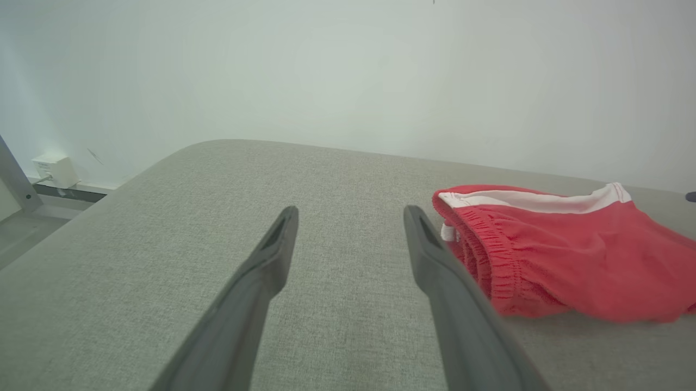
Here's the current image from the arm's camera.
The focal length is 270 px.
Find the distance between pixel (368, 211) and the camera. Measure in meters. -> 0.294
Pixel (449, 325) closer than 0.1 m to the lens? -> yes
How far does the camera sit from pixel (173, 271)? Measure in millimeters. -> 222
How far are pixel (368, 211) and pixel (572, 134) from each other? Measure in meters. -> 0.576
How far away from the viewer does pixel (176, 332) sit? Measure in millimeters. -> 183
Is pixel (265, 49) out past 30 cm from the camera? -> yes
